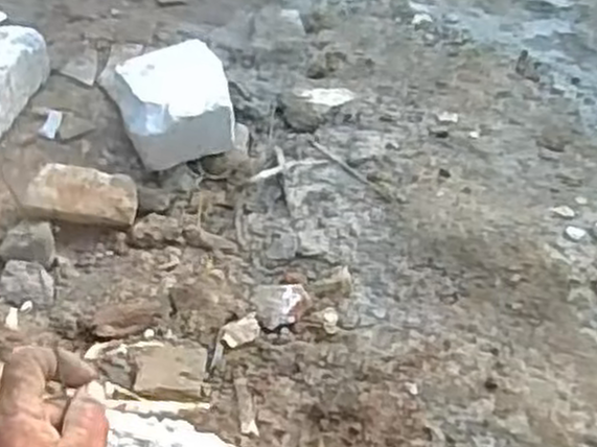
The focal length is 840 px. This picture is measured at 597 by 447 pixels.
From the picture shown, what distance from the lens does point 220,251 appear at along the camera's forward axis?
4.046ft

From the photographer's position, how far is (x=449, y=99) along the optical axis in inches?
54.60

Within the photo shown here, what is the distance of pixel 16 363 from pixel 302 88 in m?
1.090

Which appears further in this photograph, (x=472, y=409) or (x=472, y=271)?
(x=472, y=271)

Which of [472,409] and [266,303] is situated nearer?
[472,409]

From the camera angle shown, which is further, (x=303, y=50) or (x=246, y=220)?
(x=303, y=50)

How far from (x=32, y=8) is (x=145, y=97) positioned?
1.929 ft

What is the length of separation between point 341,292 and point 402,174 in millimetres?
229

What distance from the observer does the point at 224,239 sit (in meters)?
1.251

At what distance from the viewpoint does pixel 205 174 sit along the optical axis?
1.331 metres

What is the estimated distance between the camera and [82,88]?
1.505m

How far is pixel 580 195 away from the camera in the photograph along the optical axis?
1.208 m

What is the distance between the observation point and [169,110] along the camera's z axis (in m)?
1.274

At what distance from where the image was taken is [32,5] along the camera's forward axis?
5.693 feet

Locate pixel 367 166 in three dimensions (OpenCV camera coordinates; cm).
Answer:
(10.4, -8.7, 129.7)

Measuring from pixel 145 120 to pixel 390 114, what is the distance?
0.394 meters

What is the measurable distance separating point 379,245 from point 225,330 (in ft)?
0.807

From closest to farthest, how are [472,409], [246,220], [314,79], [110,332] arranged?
[472,409] < [110,332] < [246,220] < [314,79]

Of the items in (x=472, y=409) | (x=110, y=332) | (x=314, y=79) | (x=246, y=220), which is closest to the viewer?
(x=472, y=409)

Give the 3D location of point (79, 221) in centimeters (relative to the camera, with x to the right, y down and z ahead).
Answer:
(-33.2, -0.2, 125.4)

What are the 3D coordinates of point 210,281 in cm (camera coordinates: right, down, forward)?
(-12.3, 8.1, 117.3)

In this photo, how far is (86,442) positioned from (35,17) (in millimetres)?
1450

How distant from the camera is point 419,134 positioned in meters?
1.326
